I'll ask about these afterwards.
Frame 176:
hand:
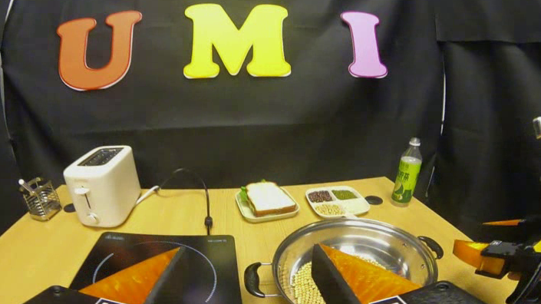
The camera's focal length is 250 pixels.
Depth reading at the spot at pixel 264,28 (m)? 0.690 meters
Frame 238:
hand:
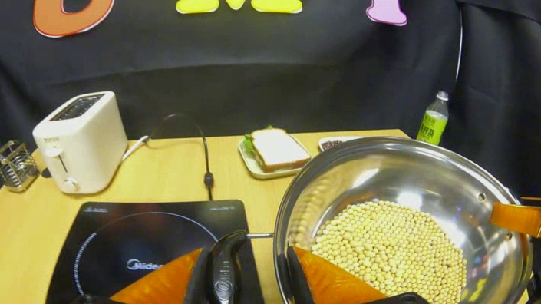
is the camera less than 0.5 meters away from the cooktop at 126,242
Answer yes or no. Yes
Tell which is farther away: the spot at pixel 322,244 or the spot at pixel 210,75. The spot at pixel 210,75
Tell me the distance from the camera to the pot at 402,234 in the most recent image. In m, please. 0.207 meters
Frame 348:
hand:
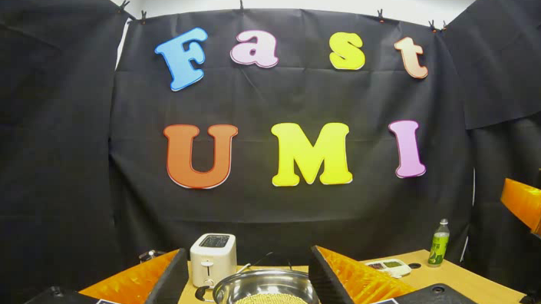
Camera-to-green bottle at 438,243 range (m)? 0.616 meters
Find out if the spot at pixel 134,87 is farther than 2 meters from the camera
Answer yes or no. No
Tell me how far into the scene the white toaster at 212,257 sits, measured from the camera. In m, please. 0.606 meters
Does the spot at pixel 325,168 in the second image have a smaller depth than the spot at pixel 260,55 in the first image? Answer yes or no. Yes
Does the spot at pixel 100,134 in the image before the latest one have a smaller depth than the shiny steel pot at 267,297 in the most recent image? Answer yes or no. Yes
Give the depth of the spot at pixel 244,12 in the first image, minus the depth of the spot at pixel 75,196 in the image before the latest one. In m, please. 0.315 meters
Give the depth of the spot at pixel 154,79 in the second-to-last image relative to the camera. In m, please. 0.559 meters
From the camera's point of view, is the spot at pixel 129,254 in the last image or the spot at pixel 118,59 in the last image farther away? The spot at pixel 118,59 in the last image
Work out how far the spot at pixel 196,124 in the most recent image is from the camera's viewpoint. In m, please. 1.002 meters
